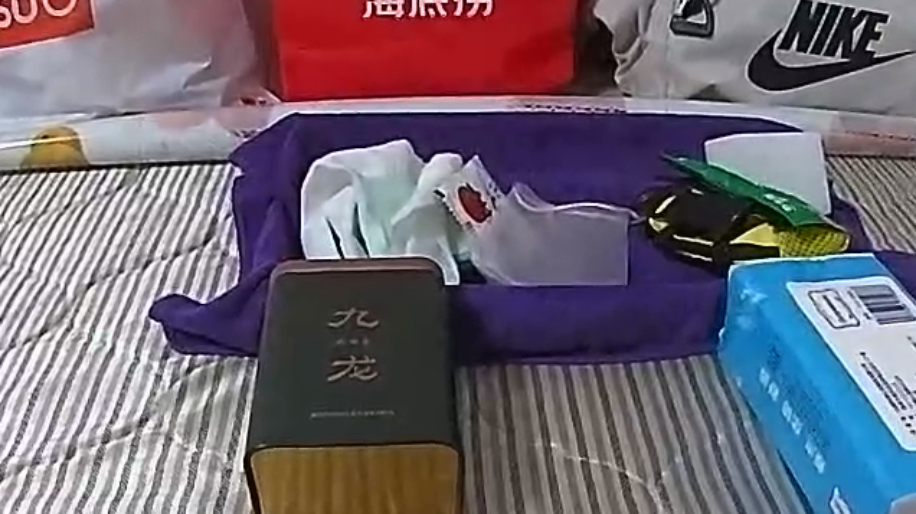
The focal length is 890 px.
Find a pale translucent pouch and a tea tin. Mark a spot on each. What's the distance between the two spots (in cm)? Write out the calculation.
Pale translucent pouch: pixel (556, 248), depth ~ 50.7 cm
Tea tin: pixel (357, 403), depth ~ 32.3 cm
Difference in the image plane ~ 10.9 cm
Depth difference = 50.7 - 32.3 = 18.4 cm
Total distance = sqrt(difference in the image plane**2 + depth difference**2) = sqrt(10.9**2 + 18.4**2) = 21.4 cm
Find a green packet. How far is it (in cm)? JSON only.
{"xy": [743, 190], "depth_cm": 46.0}
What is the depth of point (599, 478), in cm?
38.0
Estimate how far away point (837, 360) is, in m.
0.358
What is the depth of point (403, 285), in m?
0.384
